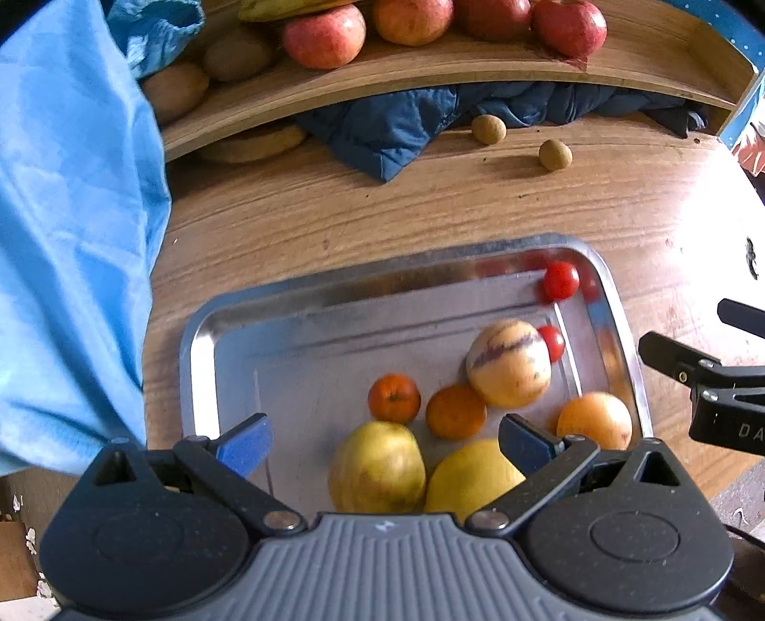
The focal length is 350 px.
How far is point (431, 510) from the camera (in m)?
0.158
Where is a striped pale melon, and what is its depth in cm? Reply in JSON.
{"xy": [509, 363], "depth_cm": 16.7}
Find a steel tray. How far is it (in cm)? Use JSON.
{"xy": [306, 296], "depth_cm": 22.8}
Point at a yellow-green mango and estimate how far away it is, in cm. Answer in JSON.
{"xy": [378, 466], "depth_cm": 15.8}
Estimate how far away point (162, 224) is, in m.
0.253
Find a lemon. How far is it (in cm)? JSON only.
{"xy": [471, 476], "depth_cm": 15.4}
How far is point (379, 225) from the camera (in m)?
0.251
